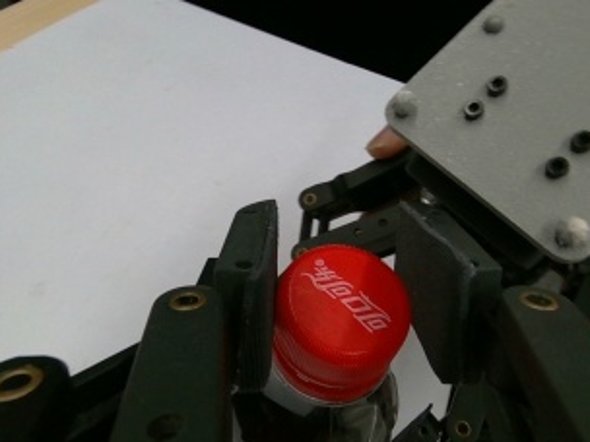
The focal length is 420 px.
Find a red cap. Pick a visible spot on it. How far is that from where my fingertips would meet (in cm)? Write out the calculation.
Where the fingertips would meet: pixel (344, 260), depth ~ 11.4 cm
Red cap: pixel (344, 313), depth ~ 9.1 cm
Forward = object depth - fingertip depth = 9.1 - 11.4 = -2.3 cm
Right of the fingertips ~ -0.2 cm
Down from the fingertips ~ 1.0 cm
Total distance = sqrt(forward**2 + right**2 + down**2) = sqrt((-2.3)**2 + (-0.2)**2 + 1.0**2) = 2.5 cm
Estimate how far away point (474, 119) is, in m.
0.112
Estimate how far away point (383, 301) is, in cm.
9.4
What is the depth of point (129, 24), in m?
0.471
